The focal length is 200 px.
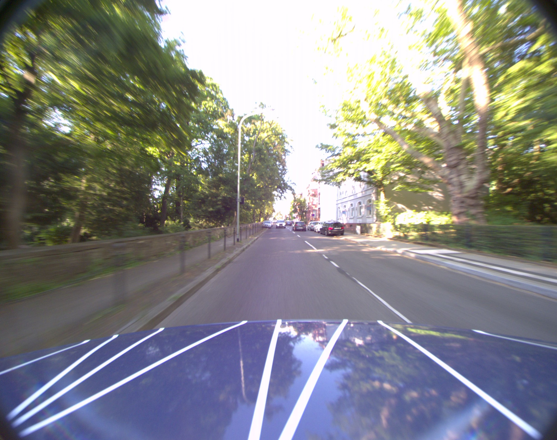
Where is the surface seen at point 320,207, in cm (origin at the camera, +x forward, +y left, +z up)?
(4645, -982, 356)

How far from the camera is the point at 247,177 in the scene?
2294cm

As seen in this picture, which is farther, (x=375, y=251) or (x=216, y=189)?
(x=216, y=189)

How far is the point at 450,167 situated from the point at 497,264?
16.9 feet

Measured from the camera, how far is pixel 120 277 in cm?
533

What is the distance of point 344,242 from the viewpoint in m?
14.9

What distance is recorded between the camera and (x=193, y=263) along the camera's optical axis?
23.1 feet

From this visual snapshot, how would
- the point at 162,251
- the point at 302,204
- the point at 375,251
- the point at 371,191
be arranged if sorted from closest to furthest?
the point at 162,251 < the point at 375,251 < the point at 371,191 < the point at 302,204

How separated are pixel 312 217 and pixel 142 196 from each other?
3867cm

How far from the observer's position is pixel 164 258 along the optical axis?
7470 millimetres

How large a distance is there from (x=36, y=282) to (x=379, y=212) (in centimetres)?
2059

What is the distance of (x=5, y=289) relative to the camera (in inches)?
127

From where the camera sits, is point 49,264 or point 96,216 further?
point 96,216

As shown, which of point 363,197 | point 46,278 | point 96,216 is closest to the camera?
point 46,278

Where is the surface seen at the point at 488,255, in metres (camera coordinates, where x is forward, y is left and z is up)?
(7.58, -8.09, -1.30)

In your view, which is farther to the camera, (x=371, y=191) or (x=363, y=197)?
(x=363, y=197)

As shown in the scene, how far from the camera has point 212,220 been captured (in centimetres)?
1823

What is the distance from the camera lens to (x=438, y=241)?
35.3ft

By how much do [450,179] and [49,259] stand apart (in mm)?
14563

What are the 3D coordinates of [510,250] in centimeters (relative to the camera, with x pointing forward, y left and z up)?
(703, -828, -101)

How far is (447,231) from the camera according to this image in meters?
9.63

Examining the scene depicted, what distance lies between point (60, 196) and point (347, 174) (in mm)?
21469

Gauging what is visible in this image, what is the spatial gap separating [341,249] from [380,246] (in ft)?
10.3
